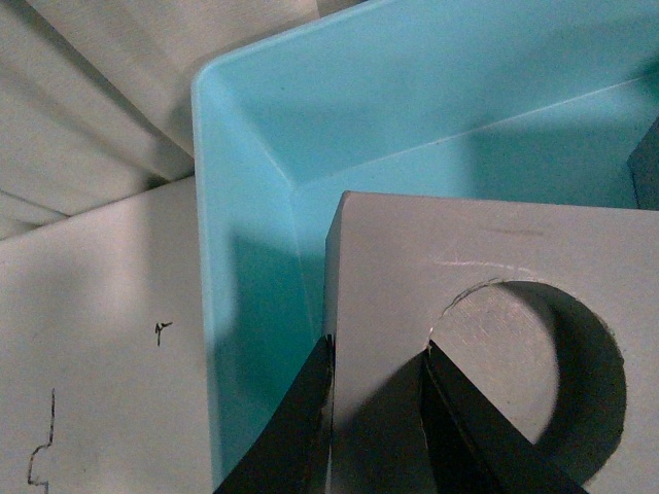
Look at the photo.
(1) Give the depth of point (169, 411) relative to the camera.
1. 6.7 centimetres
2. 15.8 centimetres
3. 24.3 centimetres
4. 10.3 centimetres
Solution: 3
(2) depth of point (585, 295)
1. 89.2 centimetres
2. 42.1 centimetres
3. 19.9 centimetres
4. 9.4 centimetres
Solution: 4
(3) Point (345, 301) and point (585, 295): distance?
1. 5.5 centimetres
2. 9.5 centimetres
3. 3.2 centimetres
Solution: 1
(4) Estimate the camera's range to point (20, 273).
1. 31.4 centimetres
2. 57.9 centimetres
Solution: 1
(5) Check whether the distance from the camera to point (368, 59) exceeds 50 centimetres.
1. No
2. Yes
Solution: 1
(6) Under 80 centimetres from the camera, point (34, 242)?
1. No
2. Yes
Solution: 2
